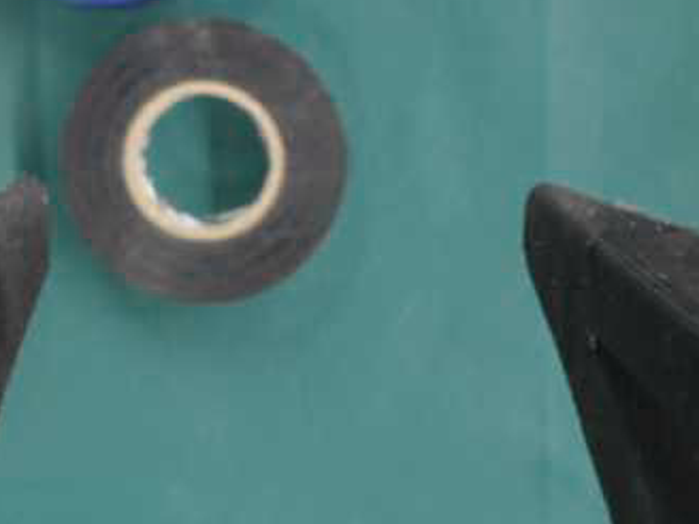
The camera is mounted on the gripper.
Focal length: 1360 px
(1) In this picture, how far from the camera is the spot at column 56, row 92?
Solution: Roughly 32.6 centimeters from the viewpoint.
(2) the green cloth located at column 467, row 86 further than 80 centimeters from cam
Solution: No.
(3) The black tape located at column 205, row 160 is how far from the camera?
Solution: It's roughly 33.0 centimeters from the lens.
